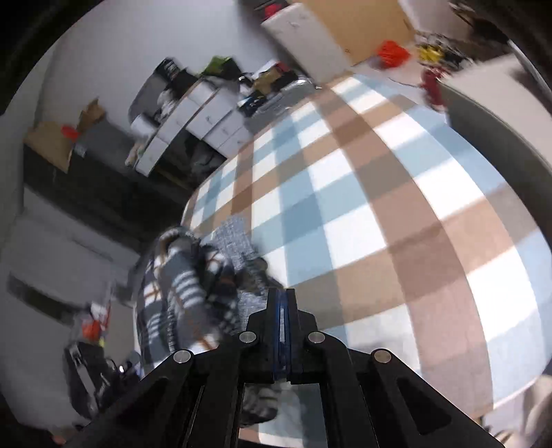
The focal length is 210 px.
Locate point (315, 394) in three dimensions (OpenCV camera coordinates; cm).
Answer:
(3.1, 14.6, 15.5)

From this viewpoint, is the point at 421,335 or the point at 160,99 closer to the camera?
the point at 421,335

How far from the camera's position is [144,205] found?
5.499 feet

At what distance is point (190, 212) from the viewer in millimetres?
596

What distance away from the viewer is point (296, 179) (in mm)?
324

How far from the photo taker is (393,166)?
0.212m

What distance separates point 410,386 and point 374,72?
5.324 ft

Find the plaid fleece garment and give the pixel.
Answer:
(186, 296)

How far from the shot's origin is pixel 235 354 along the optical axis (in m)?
0.066

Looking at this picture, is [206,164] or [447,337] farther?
[206,164]

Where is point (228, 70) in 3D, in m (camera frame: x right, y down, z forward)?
(-0.350, -1.098, 1.039)

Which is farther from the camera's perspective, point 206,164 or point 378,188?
point 206,164

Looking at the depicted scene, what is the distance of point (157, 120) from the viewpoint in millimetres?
1129

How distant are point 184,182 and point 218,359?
1.890m

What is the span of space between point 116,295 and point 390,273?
6.029 feet

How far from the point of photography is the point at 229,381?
54 millimetres

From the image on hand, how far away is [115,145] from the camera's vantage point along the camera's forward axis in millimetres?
1292

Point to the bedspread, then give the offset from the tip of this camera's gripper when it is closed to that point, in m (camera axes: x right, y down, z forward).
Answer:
[380,207], offset (0.101, -0.068, 0.074)

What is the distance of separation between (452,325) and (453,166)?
158 millimetres
